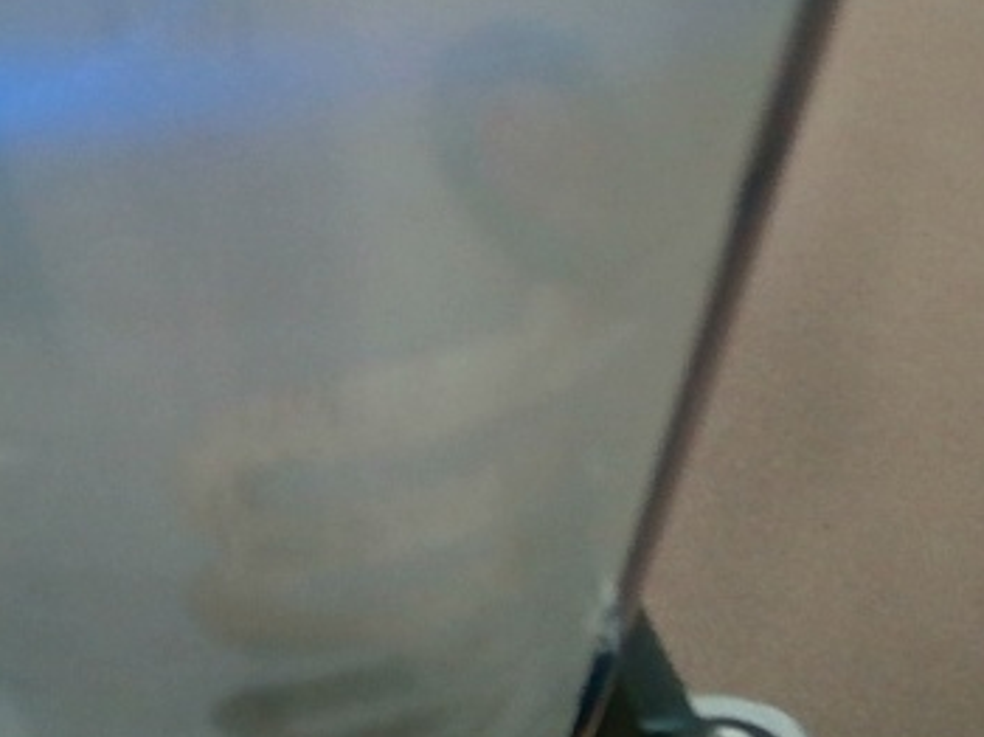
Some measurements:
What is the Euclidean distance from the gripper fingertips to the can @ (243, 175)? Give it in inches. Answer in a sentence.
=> The gap from the gripper tips to the can @ (243, 175) is around 3.1 in.
